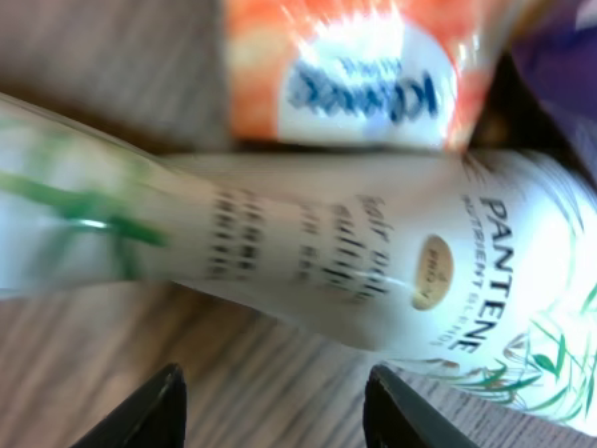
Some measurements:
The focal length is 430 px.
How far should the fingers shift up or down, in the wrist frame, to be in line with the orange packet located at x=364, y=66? 6.5 centimetres up.
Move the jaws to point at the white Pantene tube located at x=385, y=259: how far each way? 2.3 centimetres right, then 3.0 centimetres up.
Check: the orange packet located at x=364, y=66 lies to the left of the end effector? No.
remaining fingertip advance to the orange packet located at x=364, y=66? About 2.4 centimetres.
